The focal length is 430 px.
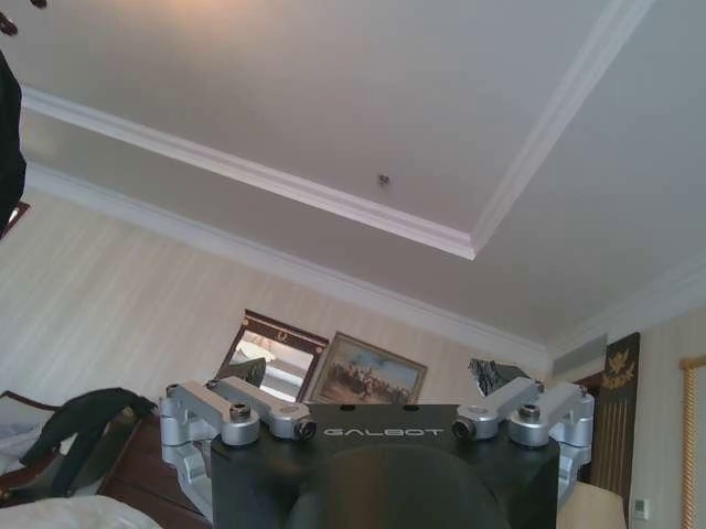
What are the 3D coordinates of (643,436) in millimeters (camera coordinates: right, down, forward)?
(1528, 878, 2212)

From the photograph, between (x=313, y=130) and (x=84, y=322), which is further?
(x=84, y=322)

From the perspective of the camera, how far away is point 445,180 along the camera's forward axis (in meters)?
2.553

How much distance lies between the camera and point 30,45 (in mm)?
2798

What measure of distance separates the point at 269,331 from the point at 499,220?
205.3 cm

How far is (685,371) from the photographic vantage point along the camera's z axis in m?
2.088

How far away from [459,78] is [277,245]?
2.280 m

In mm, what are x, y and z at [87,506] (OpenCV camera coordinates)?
(-751, 689, 1229)

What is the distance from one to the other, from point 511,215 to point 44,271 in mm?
3881

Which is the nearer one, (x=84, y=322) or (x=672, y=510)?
(x=672, y=510)

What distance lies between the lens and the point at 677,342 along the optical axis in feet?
7.290

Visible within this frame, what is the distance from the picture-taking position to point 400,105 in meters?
2.194

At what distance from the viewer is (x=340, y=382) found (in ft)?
11.503

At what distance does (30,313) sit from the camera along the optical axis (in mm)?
3618

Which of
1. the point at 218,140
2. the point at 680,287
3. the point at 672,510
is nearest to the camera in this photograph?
the point at 672,510

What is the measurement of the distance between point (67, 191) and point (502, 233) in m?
3.973

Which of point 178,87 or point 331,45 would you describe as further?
point 178,87

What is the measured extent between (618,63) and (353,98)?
3.926 ft

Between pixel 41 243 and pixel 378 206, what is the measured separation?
3166mm

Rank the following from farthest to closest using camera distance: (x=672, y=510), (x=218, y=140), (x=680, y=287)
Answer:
(x=218, y=140) > (x=680, y=287) > (x=672, y=510)

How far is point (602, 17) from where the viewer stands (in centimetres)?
152.6

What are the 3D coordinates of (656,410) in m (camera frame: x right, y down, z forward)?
(1.582, 0.734, 2.192)

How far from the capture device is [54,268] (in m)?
3.810
